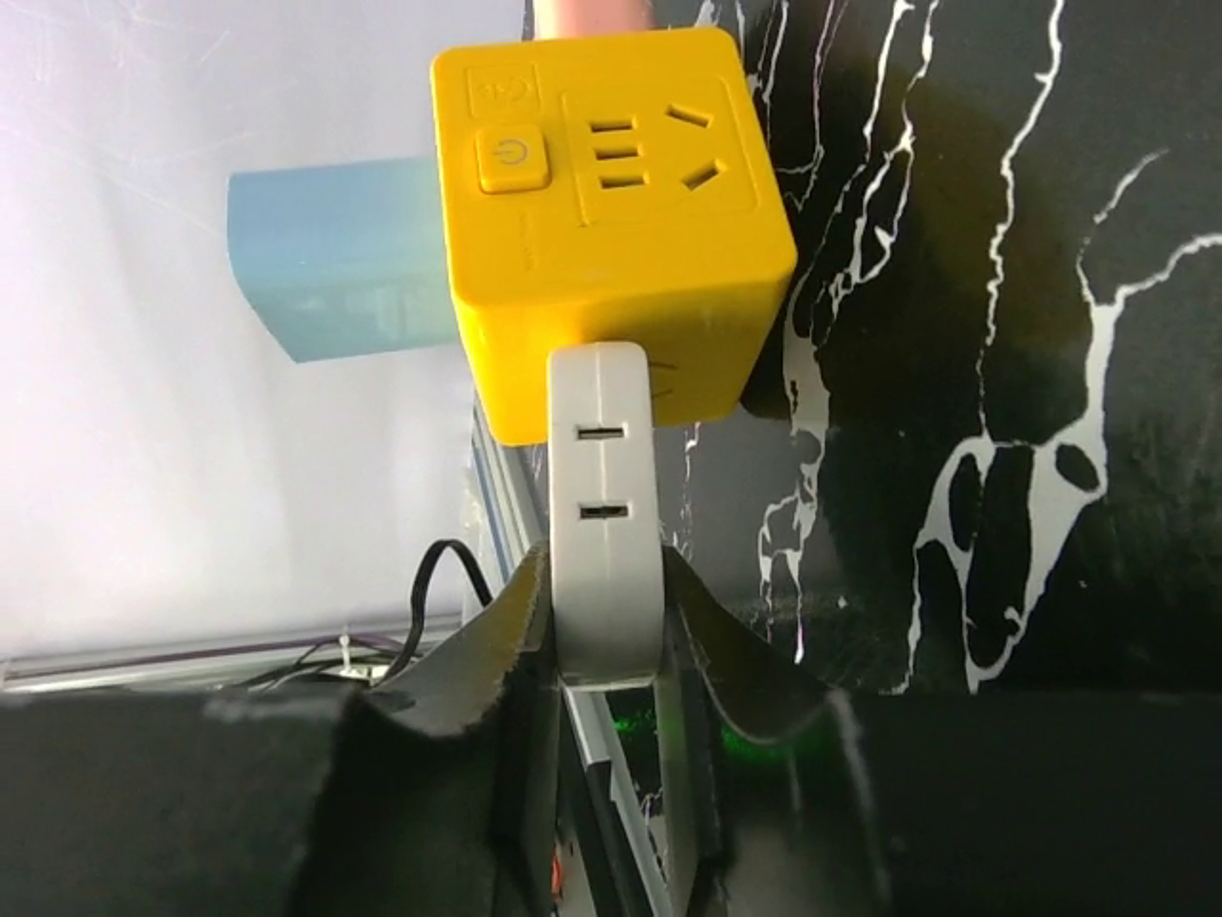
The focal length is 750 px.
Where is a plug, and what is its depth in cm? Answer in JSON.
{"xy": [613, 209], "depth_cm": 12.6}
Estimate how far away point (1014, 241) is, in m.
0.102
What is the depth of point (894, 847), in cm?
3.1
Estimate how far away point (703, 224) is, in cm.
12.5
